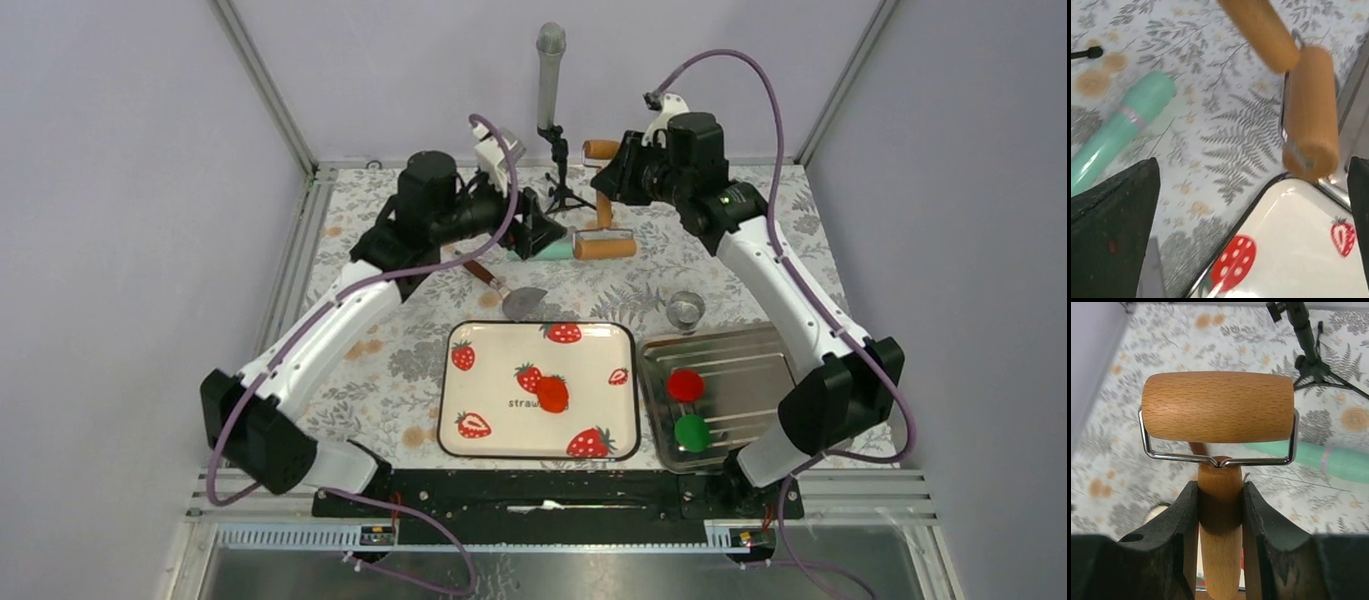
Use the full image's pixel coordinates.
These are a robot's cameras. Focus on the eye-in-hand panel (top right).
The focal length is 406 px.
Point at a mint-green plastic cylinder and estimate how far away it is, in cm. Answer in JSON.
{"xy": [1103, 146], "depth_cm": 43.2}
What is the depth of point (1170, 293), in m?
0.409
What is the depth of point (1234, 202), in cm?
46.6
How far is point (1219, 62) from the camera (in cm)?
54.9
